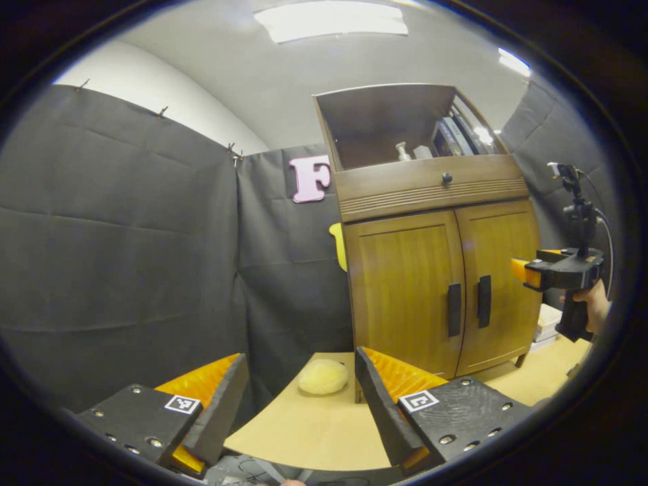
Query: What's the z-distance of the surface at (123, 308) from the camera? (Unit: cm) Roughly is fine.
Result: Roughly 47 centimetres.
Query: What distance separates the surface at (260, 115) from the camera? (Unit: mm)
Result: About 2084 millimetres.
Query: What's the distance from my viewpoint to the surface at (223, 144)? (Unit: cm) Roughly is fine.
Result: Looks like 129 centimetres.
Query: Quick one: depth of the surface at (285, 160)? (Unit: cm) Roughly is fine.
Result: About 126 centimetres from the camera.
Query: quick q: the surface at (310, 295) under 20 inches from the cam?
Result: no
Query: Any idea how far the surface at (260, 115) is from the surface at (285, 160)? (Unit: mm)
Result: approx 1504 millimetres
